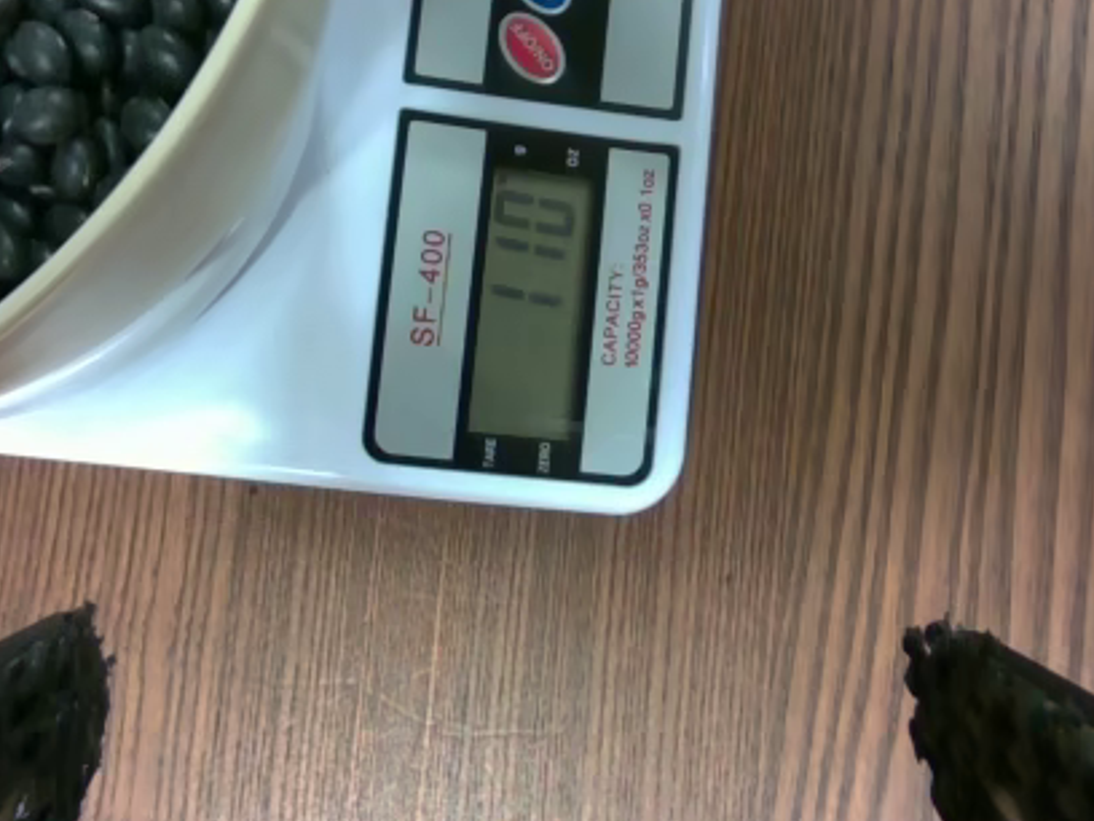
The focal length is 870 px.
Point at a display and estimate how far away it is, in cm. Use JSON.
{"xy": [532, 320], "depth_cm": 16.7}
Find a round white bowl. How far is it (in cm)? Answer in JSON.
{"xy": [197, 197], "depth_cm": 9.8}
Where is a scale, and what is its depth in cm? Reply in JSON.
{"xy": [441, 347], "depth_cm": 16.5}
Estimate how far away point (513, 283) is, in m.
0.17
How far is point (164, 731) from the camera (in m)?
0.18
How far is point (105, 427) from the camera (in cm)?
16.1
